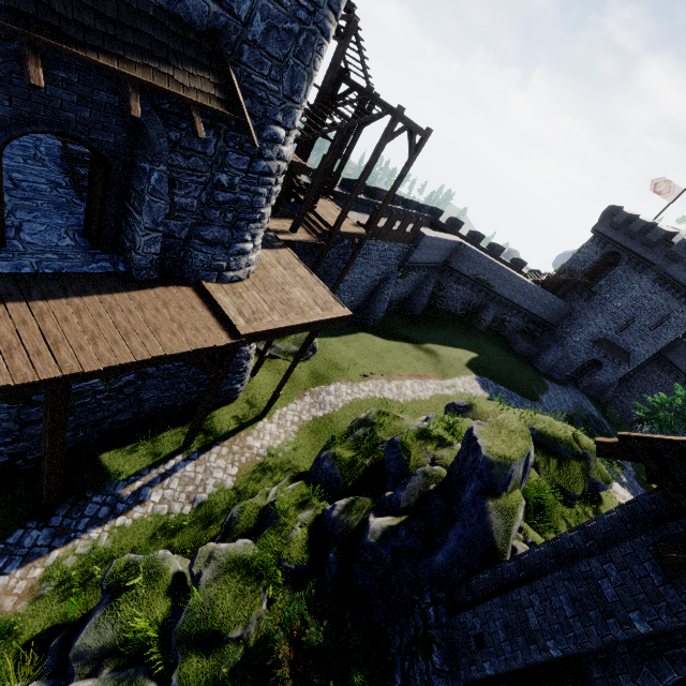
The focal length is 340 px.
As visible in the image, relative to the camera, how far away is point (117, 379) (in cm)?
1050

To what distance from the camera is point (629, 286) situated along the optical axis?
33969 mm

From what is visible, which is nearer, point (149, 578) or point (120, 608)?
point (120, 608)

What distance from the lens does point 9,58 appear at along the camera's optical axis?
5113 millimetres

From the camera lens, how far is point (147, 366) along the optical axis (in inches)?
303

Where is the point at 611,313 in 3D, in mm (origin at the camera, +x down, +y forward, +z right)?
(-3021, 35156, 27521)

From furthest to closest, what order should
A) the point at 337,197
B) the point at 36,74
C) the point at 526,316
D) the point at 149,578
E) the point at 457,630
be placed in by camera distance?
the point at 526,316
the point at 337,197
the point at 149,578
the point at 457,630
the point at 36,74

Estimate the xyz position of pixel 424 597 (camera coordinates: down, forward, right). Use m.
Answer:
(5.89, 7.93, 1.90)

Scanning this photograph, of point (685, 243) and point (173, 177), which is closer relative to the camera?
point (173, 177)

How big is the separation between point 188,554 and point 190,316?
6950mm

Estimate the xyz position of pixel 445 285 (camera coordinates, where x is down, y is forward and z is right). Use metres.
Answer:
(-6.15, 36.81, 10.99)

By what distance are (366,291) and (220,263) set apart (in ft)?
62.9

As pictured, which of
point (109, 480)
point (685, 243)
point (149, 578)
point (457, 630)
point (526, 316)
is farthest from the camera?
point (526, 316)

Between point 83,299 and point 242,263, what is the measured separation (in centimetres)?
435

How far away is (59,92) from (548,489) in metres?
17.7

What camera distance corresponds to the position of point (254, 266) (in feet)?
38.0

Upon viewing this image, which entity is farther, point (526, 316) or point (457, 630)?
point (526, 316)

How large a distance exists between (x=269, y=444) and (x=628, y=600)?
11.4 m

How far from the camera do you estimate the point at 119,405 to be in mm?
11070

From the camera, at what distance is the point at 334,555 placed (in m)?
8.69

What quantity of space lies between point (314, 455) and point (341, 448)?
134 inches

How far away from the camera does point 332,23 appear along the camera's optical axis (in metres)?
7.90

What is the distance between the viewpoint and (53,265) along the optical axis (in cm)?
792
